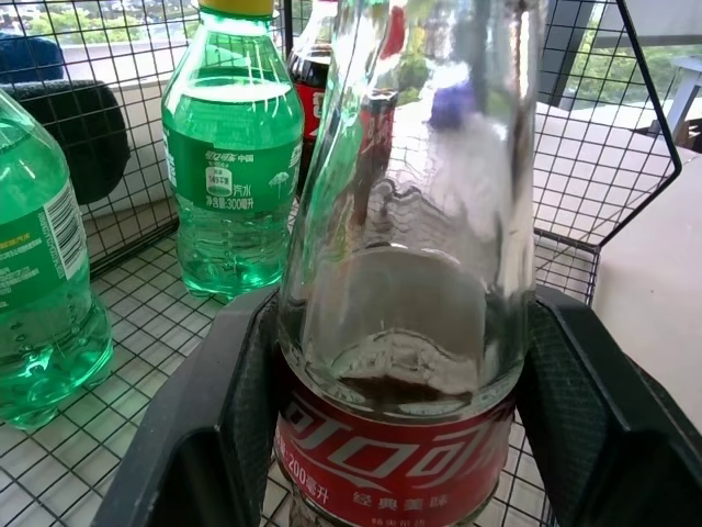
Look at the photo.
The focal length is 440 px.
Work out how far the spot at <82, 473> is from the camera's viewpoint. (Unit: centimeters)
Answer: 16.4 centimeters.
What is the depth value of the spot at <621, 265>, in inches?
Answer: 11.8 inches.
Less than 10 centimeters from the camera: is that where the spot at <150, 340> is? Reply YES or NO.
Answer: NO.
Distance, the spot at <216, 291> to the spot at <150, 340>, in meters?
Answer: 0.040 meters.
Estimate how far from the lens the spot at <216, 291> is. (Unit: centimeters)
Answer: 22.7 centimeters.
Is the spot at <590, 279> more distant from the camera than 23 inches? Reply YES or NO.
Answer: NO.
